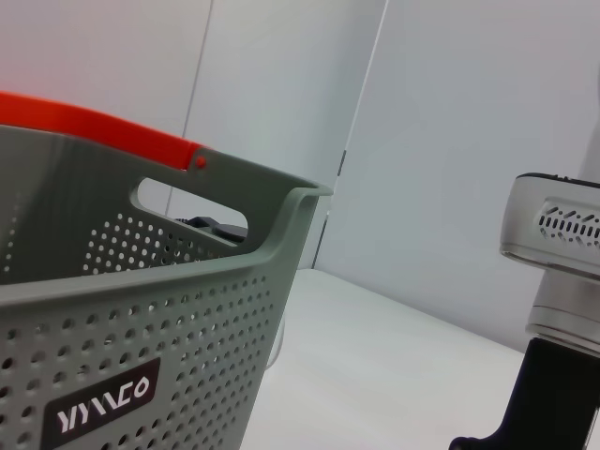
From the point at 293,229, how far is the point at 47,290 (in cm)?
16.0

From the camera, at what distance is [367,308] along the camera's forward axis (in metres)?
0.826

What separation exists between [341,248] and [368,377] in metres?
0.388

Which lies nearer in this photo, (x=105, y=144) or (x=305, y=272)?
(x=105, y=144)

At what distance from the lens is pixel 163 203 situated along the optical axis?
24.42 inches

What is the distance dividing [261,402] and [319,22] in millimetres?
511

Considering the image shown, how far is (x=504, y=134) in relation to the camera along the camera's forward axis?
2.747 feet

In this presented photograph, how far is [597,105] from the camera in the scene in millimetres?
784

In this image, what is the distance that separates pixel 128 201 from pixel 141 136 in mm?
52

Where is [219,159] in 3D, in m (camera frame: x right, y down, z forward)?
(-0.055, -0.051, 0.424)

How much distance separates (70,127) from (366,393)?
35.7cm

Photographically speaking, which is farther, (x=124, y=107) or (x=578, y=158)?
(x=578, y=158)

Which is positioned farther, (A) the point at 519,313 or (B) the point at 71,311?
(A) the point at 519,313

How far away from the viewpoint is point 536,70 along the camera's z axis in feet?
2.669

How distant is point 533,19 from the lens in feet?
2.658

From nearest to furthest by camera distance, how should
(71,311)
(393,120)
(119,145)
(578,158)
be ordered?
(71,311)
(119,145)
(578,158)
(393,120)

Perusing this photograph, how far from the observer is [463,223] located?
871mm

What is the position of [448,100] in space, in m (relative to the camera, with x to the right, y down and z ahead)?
(0.234, -0.194, 0.868)

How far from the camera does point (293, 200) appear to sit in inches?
12.16

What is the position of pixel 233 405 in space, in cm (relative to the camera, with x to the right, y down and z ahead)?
(-3.6, 10.5, 34.0)

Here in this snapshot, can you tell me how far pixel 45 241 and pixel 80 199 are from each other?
4.4cm

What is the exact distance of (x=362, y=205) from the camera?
3.079 feet

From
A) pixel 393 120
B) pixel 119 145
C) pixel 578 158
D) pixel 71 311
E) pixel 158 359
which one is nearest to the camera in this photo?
pixel 71 311
